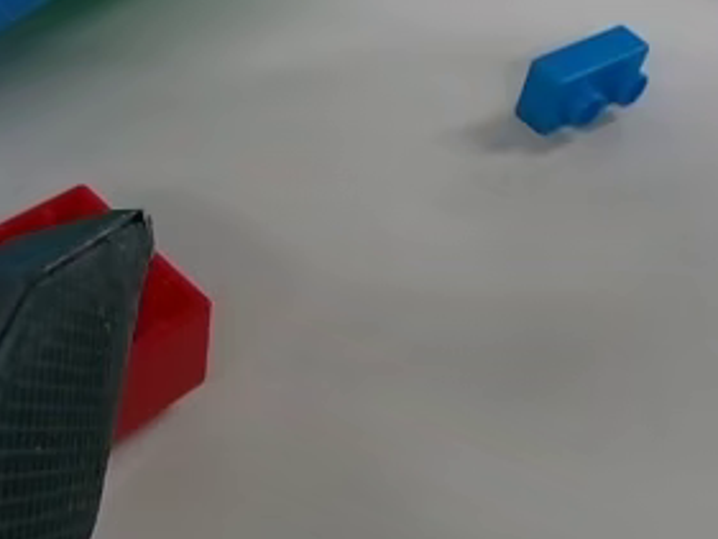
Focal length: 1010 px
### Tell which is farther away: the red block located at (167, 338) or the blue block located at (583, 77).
the blue block

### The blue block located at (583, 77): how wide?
0.018 metres

